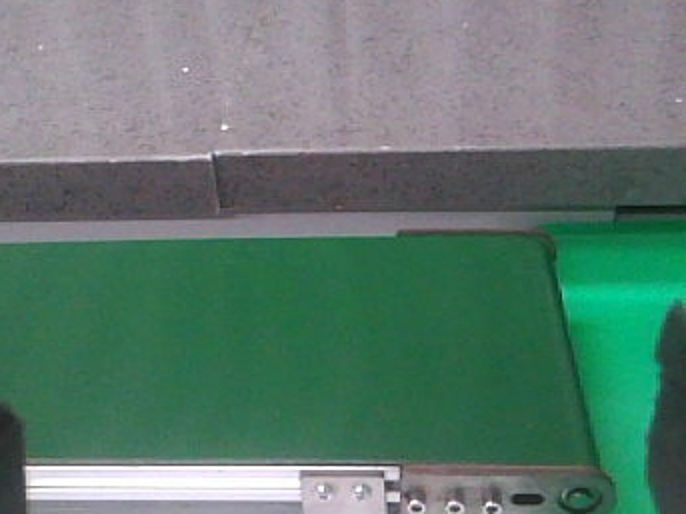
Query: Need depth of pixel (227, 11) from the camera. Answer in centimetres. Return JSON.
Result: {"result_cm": 69.9}
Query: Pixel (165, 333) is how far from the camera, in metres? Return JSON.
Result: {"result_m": 0.460}
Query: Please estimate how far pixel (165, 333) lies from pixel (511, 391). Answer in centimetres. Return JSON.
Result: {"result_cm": 15.8}
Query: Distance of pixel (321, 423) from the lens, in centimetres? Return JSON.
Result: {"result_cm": 41.3}
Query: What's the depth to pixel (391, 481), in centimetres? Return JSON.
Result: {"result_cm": 39.5}
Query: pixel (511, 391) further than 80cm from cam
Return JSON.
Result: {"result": false}
